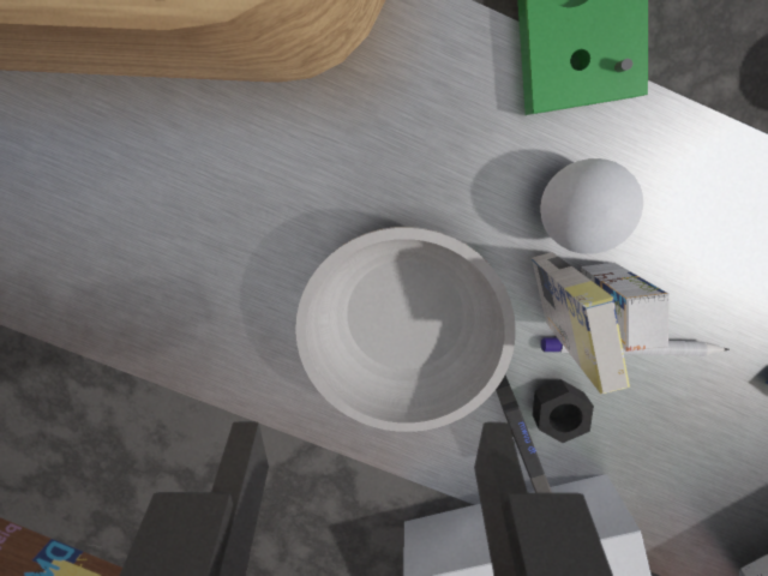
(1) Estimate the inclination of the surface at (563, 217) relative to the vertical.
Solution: 40 degrees.
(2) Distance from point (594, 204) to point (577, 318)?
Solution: 45 millimetres.
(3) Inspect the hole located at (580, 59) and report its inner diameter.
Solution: 8 millimetres.
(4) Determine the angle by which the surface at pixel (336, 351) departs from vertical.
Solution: 42 degrees.
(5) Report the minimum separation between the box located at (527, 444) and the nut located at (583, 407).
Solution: 5 millimetres.
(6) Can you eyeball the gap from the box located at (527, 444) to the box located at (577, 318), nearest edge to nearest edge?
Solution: 34 millimetres.
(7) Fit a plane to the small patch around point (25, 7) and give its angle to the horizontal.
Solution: 0 degrees.
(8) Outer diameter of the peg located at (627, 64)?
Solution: 4 millimetres.
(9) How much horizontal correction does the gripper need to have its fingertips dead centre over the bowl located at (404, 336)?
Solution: 9 millimetres.
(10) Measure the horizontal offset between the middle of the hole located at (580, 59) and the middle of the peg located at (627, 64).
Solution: 16 millimetres.
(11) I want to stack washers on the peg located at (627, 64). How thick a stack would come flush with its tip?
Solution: 7 millimetres.
